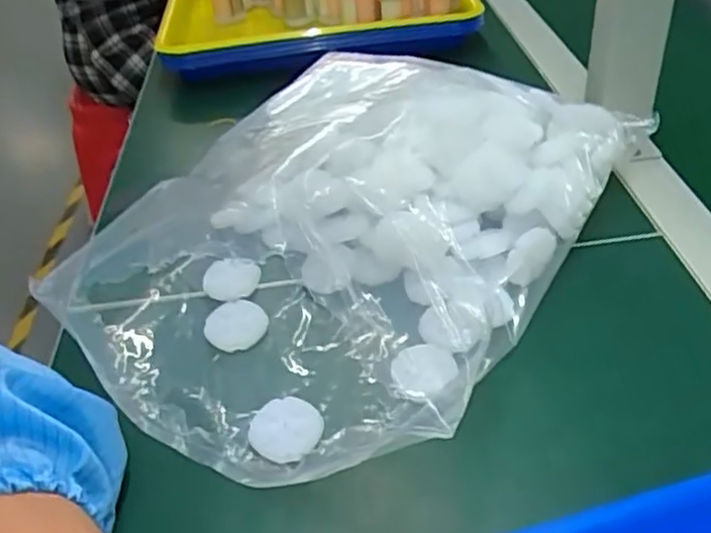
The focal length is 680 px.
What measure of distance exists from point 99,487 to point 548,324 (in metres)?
0.24

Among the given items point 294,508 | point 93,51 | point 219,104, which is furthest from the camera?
point 93,51

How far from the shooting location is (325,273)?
0.44 meters

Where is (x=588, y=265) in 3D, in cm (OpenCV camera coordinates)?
(14.1, -0.1, 41.3)

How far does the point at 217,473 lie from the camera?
1.116 feet

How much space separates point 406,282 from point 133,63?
0.80m

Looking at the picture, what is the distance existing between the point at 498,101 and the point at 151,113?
0.37 metres

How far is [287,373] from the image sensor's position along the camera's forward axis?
0.39 meters

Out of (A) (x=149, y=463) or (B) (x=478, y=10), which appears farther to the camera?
(B) (x=478, y=10)

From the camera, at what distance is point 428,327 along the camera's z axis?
0.39m

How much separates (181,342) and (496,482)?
19.9 cm

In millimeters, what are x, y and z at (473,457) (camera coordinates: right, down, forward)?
(61, 98, 351)

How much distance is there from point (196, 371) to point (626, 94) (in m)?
0.34

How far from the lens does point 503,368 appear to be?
0.36 m

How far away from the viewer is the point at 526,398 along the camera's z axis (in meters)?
0.37

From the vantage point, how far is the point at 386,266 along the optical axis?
1.423ft

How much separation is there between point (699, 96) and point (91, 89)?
99.6 centimetres

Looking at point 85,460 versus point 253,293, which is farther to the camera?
point 253,293

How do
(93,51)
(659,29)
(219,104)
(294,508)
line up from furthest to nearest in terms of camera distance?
(93,51) → (219,104) → (659,29) → (294,508)

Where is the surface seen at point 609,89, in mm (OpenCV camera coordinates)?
(175, -122, 470)

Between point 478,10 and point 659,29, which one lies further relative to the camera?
point 478,10

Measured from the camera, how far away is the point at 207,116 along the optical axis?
654mm

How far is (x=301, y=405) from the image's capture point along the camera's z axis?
358 mm
